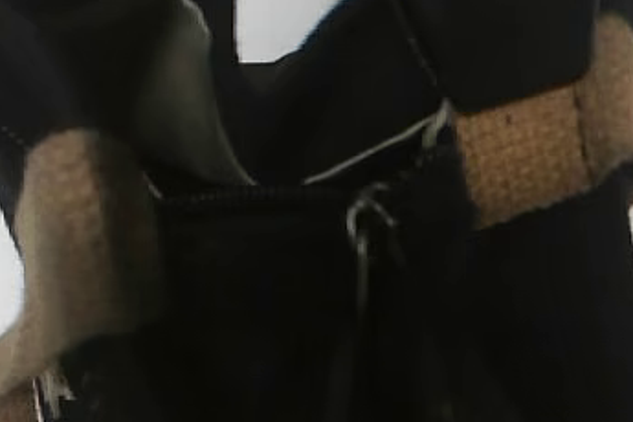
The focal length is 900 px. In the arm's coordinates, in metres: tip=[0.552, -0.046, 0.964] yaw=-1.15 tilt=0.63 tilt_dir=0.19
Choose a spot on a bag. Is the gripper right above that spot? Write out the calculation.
Bag: pixel (316, 417)
Where the gripper would land: (286, 386)
Error right in the picture ≈ -0.012 m, after correcting for the viewing angle (in raw pixels, the point is right of the landing spot)
Error up in the picture ≈ -0.001 m
Picture right, in the arm's axes = (cos(yaw), sin(yaw)) = (cos(-1.15), sin(-1.15)) = (0.408, -0.913)
Picture up, in the arm's axes = (-sin(yaw), cos(yaw)) = (0.913, 0.408)
Move = error right * picture right + error up * picture up = -0.012 * (0.408, -0.913) + (-0.001) * (0.913, 0.408) = (-0.006, 0.011) m
New position = tip + move = (0.552, -0.046) + (-0.006, 0.011) = (0.546, -0.035) m
Length of the move = sqrt((-0.006)^2 + 0.011^2) = 0.013 m
Lined up (within 0.02 m)? 0.013 < 0.02, so yes
